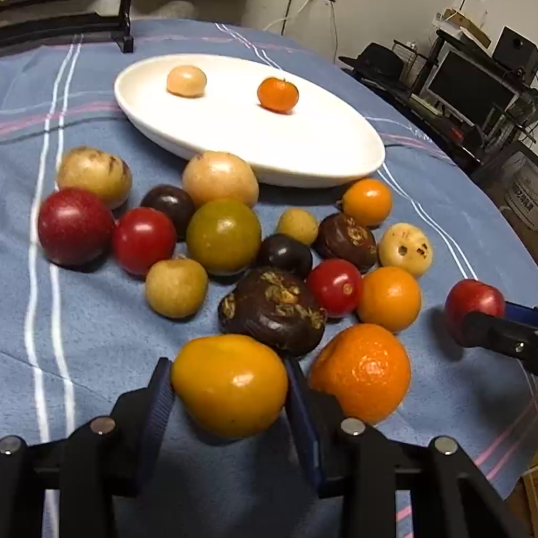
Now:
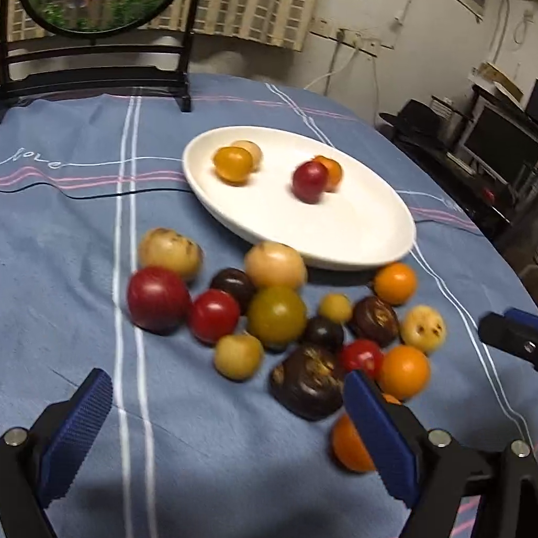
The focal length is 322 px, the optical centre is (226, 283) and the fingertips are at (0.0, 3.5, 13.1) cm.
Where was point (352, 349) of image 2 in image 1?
[324, 272]
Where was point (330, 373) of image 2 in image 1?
[297, 301]
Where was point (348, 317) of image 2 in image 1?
[314, 237]
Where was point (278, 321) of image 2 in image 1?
[224, 238]
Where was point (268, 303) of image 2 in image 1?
[210, 218]
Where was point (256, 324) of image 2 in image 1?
[196, 244]
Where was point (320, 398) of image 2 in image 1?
[286, 334]
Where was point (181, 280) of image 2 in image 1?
[103, 204]
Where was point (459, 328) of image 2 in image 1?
[444, 253]
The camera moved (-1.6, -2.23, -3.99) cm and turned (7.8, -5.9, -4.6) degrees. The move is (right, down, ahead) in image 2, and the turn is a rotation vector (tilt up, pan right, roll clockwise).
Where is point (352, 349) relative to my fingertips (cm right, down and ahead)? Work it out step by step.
In image 1: (324, 272)
Lens distortion: too large to triangulate
Depth by eye ≈ 18.9 cm
Right of the camera ≈ 8.0 cm
Down from the camera ≈ 4.2 cm
From the fingertips = (right, down, depth) − fingertips = (8.0, 4.2, 18.9) − (0.0, 3.5, 13.1) = (8.0, 0.7, 5.8) cm
Would the fingertips close on that exact spot? no
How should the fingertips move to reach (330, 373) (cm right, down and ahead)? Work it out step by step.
In image 1: (297, 301)
Lens distortion: too large to triangulate
Depth by eye ≈ 17.4 cm
Right of the camera ≈ 6.0 cm
Down from the camera ≈ 5.2 cm
From the fingertips = (right, down, depth) − fingertips = (6.0, 5.2, 17.4) − (0.0, 3.5, 13.1) = (6.0, 1.7, 4.3) cm
Would the fingertips close on that exact spot? no
